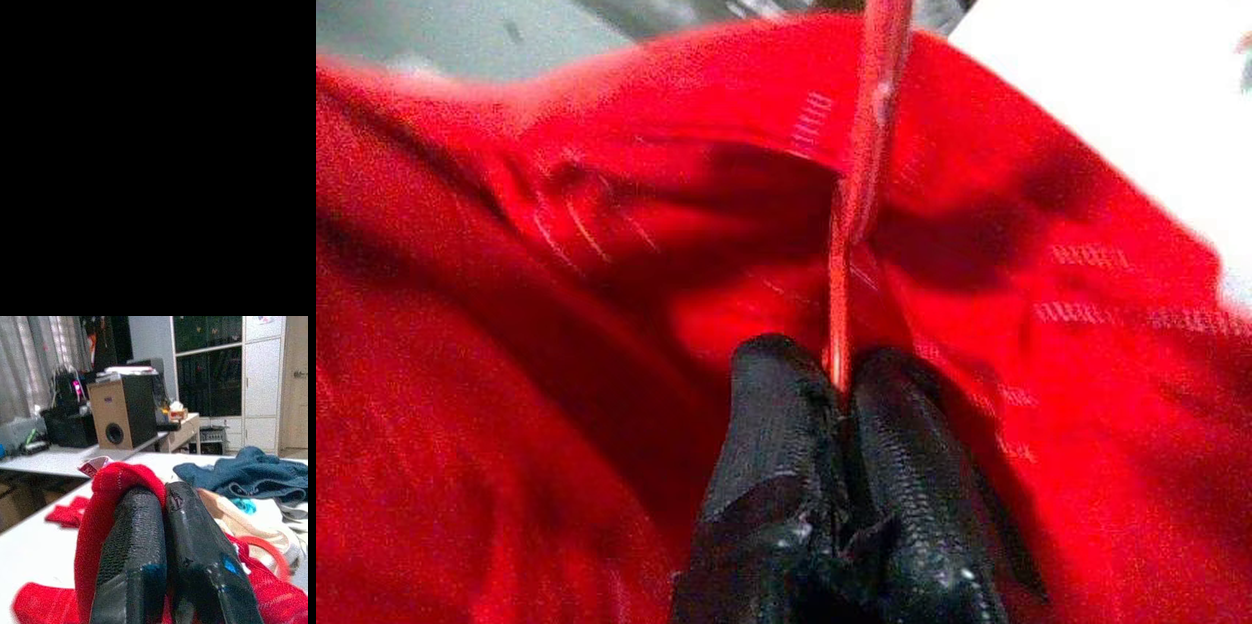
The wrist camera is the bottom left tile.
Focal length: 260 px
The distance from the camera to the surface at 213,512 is 0.51m.
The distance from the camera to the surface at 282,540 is 0.40m.
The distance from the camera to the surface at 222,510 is 0.49m.
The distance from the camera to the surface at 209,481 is 0.63m.
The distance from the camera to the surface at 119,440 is 1.29m.
